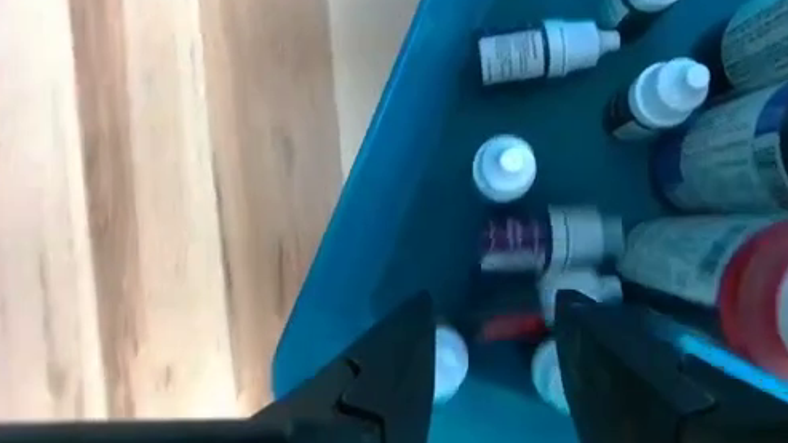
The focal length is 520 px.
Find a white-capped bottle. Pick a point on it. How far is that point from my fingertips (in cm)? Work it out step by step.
Where the fingertips would meet: at (503, 309), depth ≈ 10.9 cm
White-capped bottle: at (664, 96), depth ≈ 14.1 cm
Forward = object depth - fingertip depth = 14.1 - 10.9 = 3.2 cm
Right of the fingertips ≈ 4.7 cm
Down from the fingertips ≈ -5.2 cm
Distance = √(forward² + right² + down²) = √(3.2² + 4.7² + (-5.2)²) = 7.7 cm
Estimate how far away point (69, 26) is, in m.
0.17
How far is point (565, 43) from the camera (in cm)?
15.7
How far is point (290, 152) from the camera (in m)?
0.17
